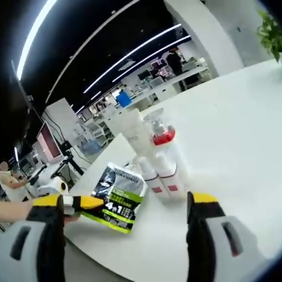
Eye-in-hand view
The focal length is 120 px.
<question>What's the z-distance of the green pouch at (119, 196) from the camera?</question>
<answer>23.9 centimeters.</answer>
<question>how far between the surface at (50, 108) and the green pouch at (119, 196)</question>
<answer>496.5 centimeters.</answer>
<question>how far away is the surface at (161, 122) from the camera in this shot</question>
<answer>19.7 centimeters.</answer>
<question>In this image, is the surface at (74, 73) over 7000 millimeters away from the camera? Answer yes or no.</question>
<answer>No.</answer>
